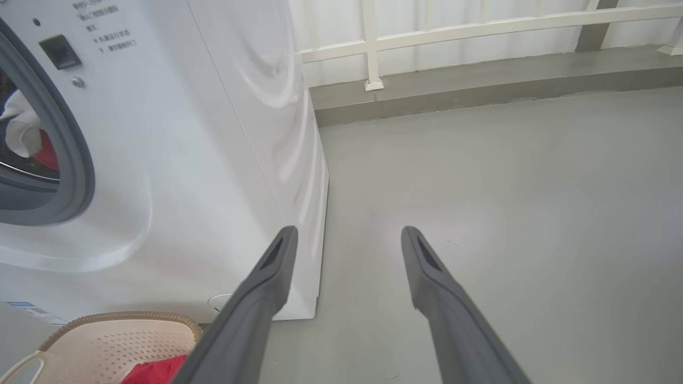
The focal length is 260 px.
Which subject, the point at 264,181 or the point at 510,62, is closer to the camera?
the point at 264,181

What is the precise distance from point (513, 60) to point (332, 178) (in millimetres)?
1000

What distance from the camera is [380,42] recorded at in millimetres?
998

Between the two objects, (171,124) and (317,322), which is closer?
(171,124)

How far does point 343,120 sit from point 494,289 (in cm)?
82.5

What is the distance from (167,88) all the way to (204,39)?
0.201ft

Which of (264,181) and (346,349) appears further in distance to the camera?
(346,349)

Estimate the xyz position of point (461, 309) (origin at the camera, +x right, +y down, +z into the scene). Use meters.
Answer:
(0.032, 0.026, 0.070)

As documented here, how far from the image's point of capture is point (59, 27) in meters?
0.18

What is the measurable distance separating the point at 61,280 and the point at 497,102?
1.32m

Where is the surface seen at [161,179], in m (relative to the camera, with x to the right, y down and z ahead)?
(-0.173, -0.032, 0.251)

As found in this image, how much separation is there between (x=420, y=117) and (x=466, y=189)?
1.538 ft

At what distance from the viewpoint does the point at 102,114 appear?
0.736 feet

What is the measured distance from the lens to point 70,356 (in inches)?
16.00

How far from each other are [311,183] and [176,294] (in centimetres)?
31.6

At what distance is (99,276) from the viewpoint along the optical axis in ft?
1.25

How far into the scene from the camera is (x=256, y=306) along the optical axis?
71 millimetres

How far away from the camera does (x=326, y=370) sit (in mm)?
437

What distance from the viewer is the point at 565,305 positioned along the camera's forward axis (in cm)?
44.4

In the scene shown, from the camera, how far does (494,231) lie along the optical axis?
0.59 meters

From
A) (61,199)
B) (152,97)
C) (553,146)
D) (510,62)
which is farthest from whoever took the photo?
(510,62)

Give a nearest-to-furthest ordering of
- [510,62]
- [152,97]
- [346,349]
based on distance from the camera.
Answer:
1. [152,97]
2. [346,349]
3. [510,62]

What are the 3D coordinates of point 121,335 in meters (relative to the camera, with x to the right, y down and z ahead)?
(-0.367, 0.206, 0.425)
